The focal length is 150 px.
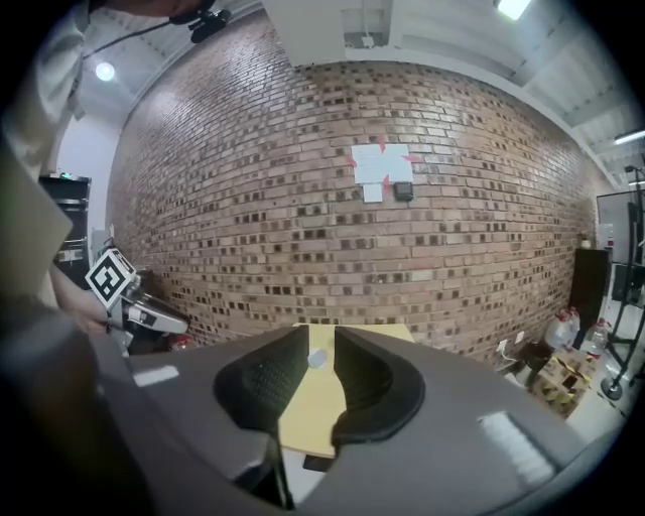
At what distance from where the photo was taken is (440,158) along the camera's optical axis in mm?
618

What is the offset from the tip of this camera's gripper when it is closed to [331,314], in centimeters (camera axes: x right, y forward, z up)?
(5.3, 68.4, -29.1)

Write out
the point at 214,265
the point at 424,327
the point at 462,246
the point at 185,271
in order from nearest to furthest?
the point at 462,246, the point at 424,327, the point at 214,265, the point at 185,271

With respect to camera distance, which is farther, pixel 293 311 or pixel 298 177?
pixel 293 311

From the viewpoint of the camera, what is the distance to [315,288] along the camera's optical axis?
2.604ft

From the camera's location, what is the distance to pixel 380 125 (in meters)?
0.658

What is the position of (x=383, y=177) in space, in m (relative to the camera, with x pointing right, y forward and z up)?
(0.302, 0.686, 0.367)

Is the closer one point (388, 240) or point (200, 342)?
point (388, 240)

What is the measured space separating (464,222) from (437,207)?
0.179 metres

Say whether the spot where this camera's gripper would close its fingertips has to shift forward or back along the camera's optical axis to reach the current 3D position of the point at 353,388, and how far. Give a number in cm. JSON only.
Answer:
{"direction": "back", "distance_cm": 2.9}

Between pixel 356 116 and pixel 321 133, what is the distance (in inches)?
8.69

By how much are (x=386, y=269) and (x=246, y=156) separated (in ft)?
3.440

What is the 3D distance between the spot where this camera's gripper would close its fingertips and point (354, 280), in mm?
676

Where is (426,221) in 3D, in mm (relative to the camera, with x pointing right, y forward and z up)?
(518, 667, 151)

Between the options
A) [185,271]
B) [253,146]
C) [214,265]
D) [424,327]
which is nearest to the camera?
[424,327]

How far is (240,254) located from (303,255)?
407mm

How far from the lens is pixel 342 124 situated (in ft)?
2.272

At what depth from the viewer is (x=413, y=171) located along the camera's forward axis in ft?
2.151

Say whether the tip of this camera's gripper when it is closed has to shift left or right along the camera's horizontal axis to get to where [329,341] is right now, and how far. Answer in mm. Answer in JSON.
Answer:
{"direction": "right", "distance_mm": 37}

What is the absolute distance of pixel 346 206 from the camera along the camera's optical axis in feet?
2.400

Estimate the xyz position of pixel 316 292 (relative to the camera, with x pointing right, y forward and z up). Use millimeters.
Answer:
(-30, 794, -219)

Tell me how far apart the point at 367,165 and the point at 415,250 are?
0.488m

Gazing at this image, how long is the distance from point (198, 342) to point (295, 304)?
3.722ft

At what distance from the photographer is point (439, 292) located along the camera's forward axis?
0.678 metres

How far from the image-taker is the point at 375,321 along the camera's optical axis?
75.1 centimetres

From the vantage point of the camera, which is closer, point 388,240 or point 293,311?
point 388,240

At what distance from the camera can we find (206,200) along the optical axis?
885mm
